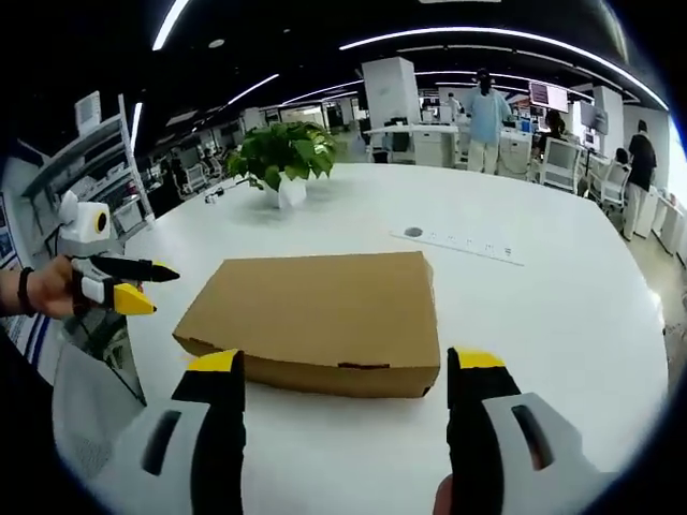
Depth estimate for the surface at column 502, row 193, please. The surface at column 502, row 193 sits about 58.5 centimetres away.
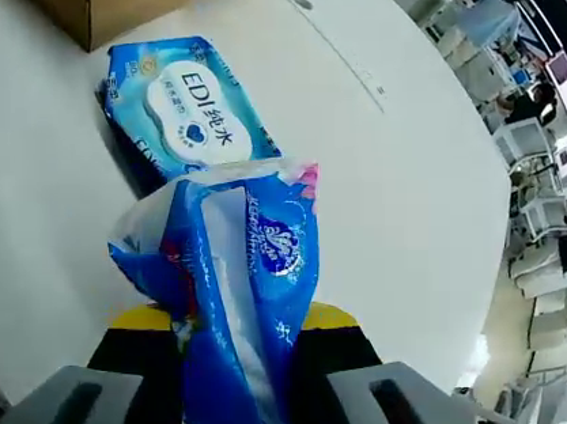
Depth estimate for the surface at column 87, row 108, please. The surface at column 87, row 108 sits about 19.9 centimetres away.
